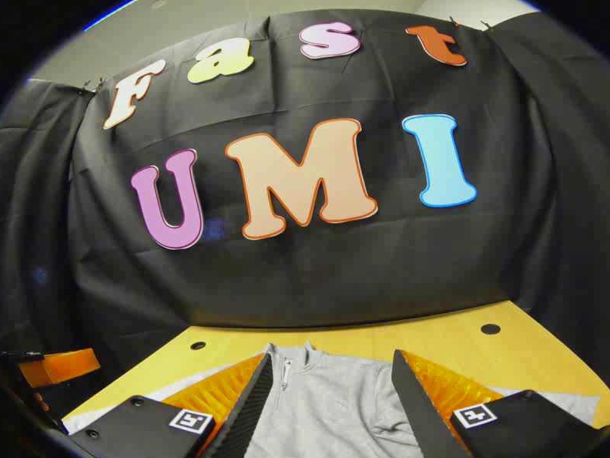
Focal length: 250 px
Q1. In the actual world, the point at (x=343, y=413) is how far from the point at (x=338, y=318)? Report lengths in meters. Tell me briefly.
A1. The point at (x=343, y=413) and the point at (x=338, y=318) sit about 0.366 meters from each other.

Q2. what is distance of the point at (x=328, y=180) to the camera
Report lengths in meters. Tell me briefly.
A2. The point at (x=328, y=180) is at a depth of 0.641 meters.

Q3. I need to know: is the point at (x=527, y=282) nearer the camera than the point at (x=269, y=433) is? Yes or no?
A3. No.

